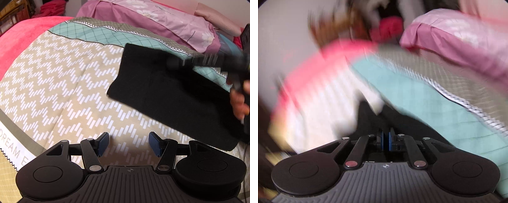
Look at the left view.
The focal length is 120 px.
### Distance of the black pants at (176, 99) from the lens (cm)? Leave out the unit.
22.2

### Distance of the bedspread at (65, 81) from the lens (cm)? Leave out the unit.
21.2

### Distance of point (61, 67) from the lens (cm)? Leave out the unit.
22.8

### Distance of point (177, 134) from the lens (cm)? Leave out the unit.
18.9

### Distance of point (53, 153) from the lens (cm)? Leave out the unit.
7.5

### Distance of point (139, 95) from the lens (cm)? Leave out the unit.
21.5

